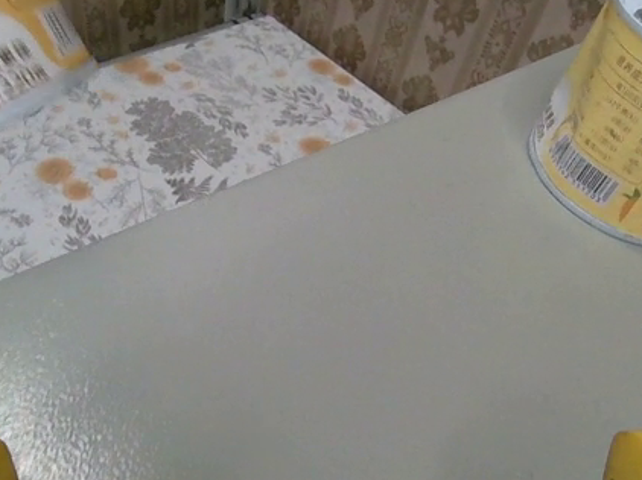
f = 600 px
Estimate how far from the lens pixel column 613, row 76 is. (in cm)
I'd estimate 18.1cm.

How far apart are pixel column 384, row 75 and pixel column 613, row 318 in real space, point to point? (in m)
The distance is about 0.713m.

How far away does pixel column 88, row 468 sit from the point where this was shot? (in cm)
It's roughly 12.4cm from the lens.

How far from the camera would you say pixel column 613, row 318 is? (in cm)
The depth is 17.9cm.

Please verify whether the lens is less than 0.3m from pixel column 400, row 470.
Yes

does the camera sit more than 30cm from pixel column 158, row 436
No

